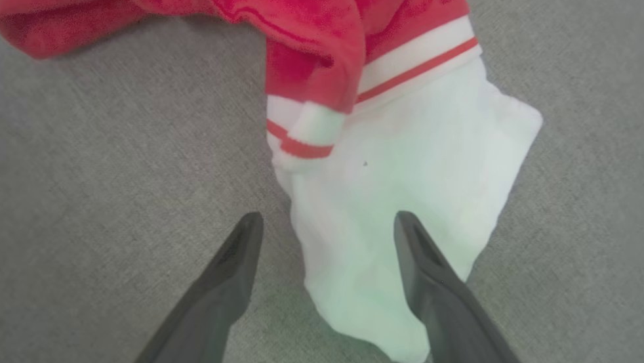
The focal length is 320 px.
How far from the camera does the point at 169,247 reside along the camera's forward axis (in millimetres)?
143

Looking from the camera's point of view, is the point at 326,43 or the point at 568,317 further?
the point at 568,317

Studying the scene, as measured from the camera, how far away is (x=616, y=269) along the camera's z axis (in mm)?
184

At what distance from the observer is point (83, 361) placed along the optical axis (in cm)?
14.2

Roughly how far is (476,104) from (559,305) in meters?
0.12

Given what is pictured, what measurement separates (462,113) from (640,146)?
0.475 feet

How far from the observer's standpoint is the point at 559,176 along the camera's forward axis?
17.8 centimetres

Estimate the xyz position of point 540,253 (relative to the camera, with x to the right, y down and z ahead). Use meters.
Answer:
(0.118, 0.039, 0.174)

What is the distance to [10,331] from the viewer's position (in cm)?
13.9

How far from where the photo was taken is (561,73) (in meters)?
0.18

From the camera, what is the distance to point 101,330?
142 mm

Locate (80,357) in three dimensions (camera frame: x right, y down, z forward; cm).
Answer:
(-10.8, 7.9, 14.2)

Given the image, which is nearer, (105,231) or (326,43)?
(326,43)

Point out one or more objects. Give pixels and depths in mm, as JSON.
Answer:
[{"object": "garment", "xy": [399, 178], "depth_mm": 140}]

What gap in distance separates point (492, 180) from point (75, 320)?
0.647 ft

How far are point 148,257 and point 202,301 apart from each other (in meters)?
0.09

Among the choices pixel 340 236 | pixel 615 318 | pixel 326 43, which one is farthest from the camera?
pixel 615 318

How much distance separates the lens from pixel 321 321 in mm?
154
